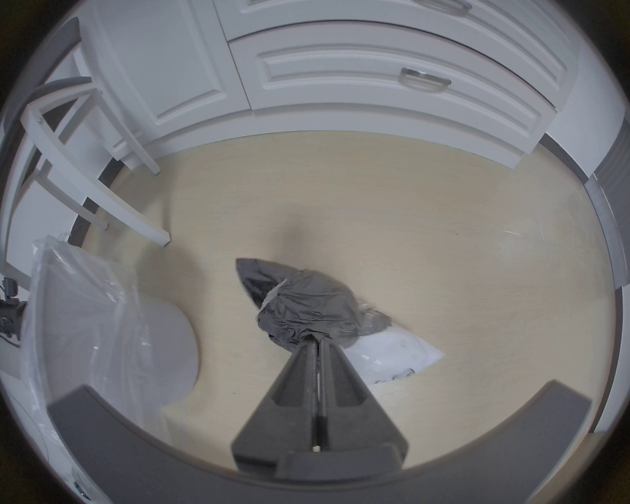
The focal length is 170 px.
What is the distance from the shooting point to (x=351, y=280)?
246 millimetres

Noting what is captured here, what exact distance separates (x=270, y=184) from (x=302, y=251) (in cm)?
17.2

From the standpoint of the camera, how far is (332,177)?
327 millimetres

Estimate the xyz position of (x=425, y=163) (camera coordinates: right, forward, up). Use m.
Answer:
(0.258, 0.325, 0.206)

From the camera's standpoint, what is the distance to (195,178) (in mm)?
385

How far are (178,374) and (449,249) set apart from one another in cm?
46.2

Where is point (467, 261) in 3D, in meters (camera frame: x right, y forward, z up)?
(0.265, 0.232, -0.016)

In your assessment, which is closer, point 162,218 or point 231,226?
point 231,226

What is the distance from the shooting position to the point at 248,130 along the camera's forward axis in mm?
408

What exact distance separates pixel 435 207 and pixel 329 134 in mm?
314

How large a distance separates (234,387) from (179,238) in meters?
0.32

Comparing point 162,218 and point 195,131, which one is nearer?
point 162,218

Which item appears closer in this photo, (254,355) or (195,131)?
(254,355)

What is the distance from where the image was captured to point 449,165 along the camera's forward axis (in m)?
0.32

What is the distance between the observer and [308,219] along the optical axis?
29.3 cm

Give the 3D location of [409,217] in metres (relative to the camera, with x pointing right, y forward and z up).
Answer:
(0.168, 0.275, 0.062)

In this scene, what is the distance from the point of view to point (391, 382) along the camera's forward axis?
18.4 cm

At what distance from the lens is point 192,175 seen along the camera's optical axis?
394 mm

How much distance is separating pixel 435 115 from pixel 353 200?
30.9cm

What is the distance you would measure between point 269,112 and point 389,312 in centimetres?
51.5

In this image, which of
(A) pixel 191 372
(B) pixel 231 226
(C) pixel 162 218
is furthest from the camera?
(C) pixel 162 218

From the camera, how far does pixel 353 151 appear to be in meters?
0.35

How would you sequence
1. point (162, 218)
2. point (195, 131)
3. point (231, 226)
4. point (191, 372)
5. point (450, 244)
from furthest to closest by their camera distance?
point (195, 131) > point (162, 218) > point (231, 226) > point (450, 244) > point (191, 372)
